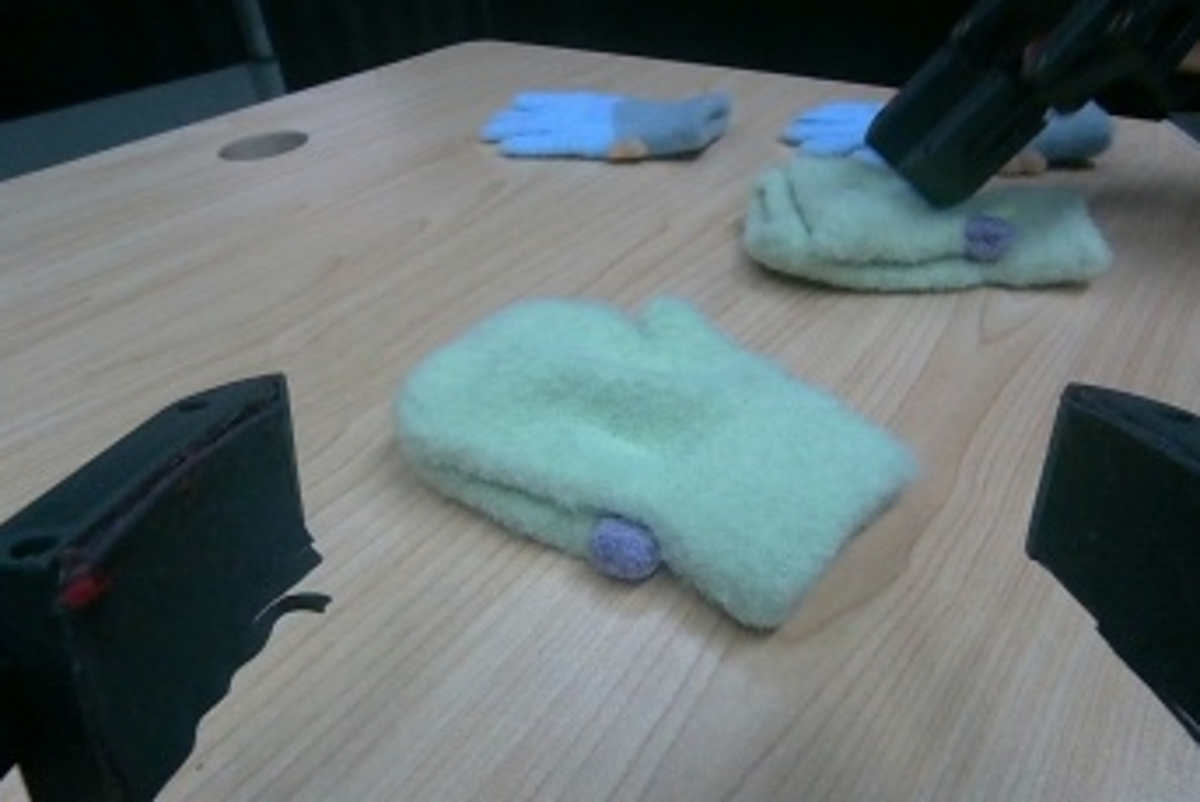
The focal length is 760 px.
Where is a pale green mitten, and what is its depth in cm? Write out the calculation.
Pixel: (659, 436)
Edge pixels: (460, 341), (837, 548)
Span in the image = sqrt((837 - 460)^2 + (548 - 341)^2) = 430 px
Physical span ≈ 10.2 cm
Distance = focal length * physical span / span in the image = 760 * 10.2 / 430 = 18.0 cm
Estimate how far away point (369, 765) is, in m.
0.134
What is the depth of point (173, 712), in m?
0.069
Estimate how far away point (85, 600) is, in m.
0.059
